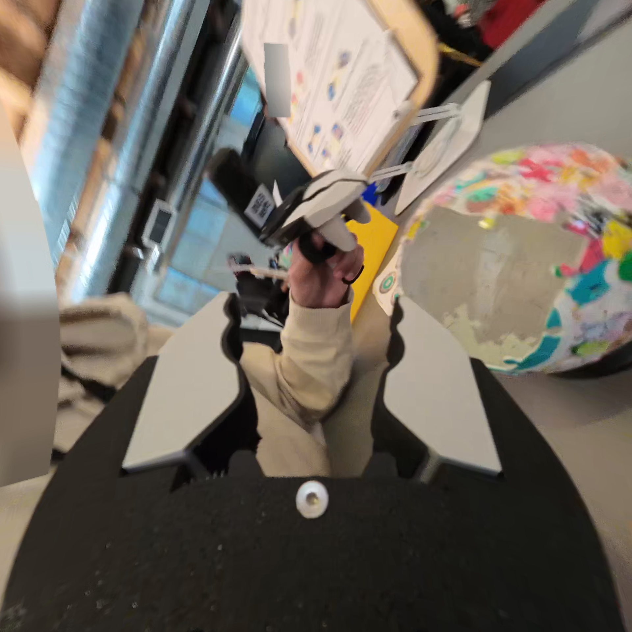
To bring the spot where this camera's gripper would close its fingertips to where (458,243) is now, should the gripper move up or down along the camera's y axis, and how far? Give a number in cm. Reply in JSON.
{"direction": "up", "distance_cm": 2.6}

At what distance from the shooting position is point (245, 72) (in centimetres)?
454.0

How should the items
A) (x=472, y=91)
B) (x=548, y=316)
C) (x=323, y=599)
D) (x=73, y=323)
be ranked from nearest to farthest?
(x=323, y=599)
(x=548, y=316)
(x=73, y=323)
(x=472, y=91)

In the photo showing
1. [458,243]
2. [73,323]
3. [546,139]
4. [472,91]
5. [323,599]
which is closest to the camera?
[323,599]

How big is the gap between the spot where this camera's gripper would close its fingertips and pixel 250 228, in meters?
0.213

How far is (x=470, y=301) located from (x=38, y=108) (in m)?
3.329

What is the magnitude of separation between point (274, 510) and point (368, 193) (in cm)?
95.5

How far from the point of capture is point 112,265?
330.1 cm

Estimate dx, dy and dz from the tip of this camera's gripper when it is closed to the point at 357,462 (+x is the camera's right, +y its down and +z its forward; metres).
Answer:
(0.054, 0.199, 0.199)

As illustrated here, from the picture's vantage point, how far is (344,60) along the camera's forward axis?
0.418 metres

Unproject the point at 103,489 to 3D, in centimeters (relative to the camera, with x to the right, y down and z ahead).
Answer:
(-4.3, 3.5, 5.4)

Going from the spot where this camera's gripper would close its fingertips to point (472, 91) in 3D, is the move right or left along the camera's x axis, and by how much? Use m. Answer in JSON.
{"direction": "right", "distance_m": 0.303}

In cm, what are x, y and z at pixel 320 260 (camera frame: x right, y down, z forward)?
(0.4, -5.7, 27.1)

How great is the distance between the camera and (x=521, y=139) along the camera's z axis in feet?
1.035

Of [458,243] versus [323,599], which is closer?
[323,599]

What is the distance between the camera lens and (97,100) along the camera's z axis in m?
2.256

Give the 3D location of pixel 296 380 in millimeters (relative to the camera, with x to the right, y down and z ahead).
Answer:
(-33, 108, 446)

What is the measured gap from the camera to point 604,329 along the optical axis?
0.113 metres

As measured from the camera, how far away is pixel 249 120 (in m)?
4.611

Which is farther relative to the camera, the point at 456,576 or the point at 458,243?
the point at 458,243

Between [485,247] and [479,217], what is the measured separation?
0.014m

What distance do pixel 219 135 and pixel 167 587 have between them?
565.4cm

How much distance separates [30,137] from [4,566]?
10.426ft

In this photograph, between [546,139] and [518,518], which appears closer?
[518,518]

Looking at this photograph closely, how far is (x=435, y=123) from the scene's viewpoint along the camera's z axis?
63.0cm

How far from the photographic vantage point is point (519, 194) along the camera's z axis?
11.5 cm

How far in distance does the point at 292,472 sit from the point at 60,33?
3371mm
